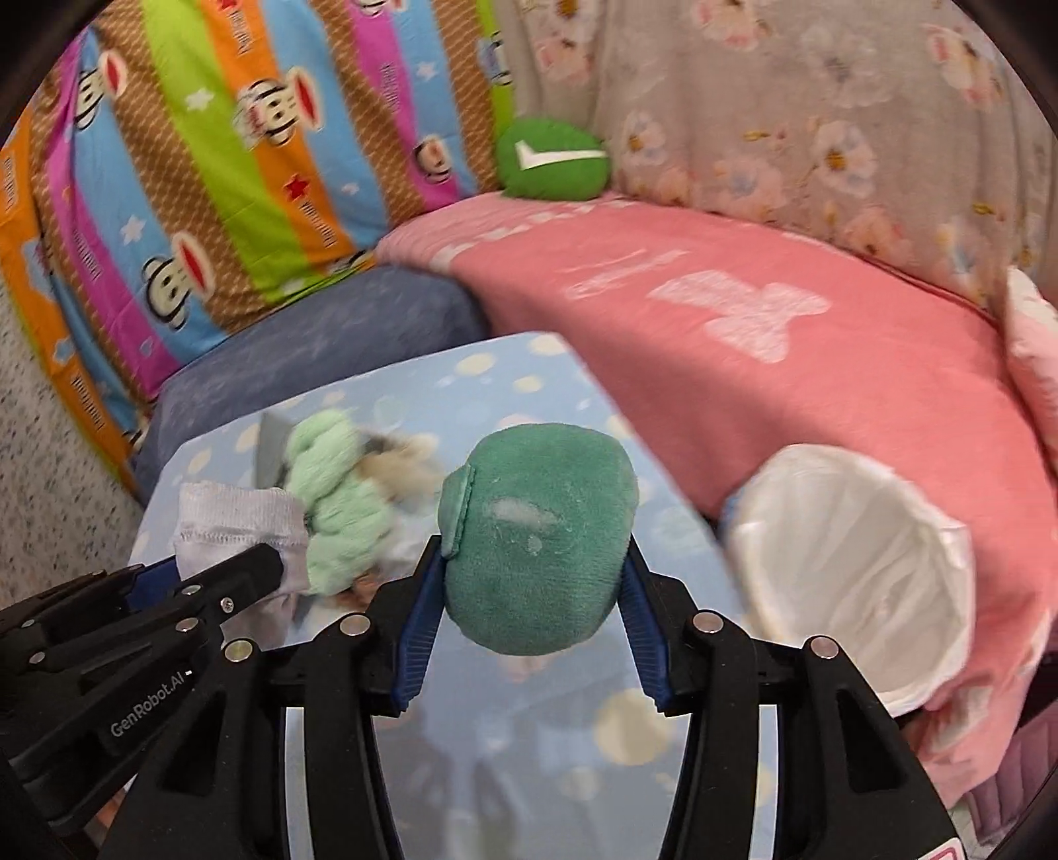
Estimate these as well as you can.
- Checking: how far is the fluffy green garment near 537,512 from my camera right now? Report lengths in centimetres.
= 10.2
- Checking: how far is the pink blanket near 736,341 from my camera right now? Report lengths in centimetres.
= 43.5
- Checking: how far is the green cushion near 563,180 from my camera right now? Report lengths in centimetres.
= 104.9
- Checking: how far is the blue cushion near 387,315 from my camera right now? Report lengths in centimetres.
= 74.9
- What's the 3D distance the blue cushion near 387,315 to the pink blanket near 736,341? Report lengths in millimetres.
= 629
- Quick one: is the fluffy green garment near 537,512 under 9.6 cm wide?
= yes
